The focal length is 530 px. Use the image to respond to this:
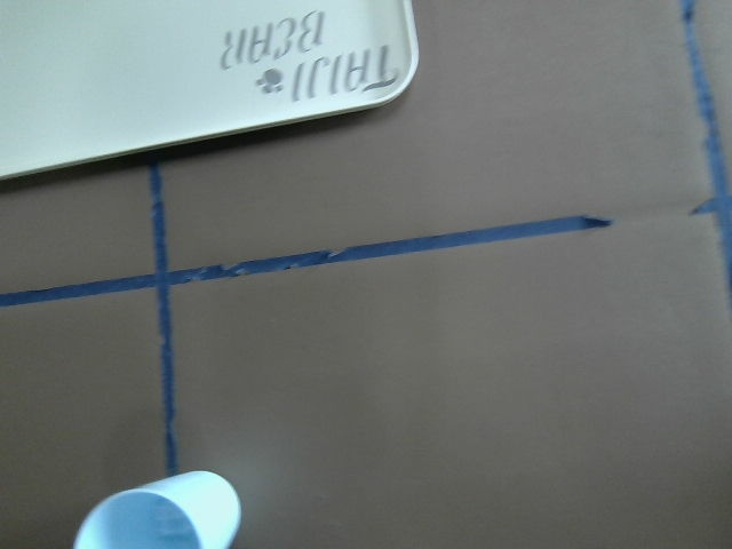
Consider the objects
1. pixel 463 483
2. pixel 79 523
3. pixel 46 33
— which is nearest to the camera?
pixel 463 483

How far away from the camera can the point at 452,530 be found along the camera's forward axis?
0.354 m

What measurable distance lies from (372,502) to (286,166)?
0.806 feet

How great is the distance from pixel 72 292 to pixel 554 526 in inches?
15.00

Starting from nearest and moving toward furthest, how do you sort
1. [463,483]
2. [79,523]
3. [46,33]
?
[463,483], [79,523], [46,33]

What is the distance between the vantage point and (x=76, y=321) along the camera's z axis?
1.300 ft

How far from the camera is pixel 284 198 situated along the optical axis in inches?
15.29

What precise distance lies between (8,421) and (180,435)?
0.446ft

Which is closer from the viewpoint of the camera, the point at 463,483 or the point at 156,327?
the point at 463,483

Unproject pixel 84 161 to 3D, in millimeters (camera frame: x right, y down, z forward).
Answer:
(-214, -84, 399)

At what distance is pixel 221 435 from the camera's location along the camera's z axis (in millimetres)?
376

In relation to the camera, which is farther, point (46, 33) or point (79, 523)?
point (46, 33)

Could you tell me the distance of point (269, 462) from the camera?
0.371 m

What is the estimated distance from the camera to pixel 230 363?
1.249 ft

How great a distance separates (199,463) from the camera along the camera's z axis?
1.234ft

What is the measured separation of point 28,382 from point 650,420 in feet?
1.457

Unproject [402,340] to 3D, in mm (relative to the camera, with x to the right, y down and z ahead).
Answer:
(24, 47, 369)

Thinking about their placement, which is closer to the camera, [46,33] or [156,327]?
[156,327]

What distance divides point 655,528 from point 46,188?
0.499 m

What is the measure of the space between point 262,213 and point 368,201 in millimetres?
79

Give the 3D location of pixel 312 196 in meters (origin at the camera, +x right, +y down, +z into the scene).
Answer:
(-0.040, -0.056, 0.386)

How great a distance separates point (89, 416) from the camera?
1.274 feet

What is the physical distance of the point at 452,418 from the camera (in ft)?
1.184
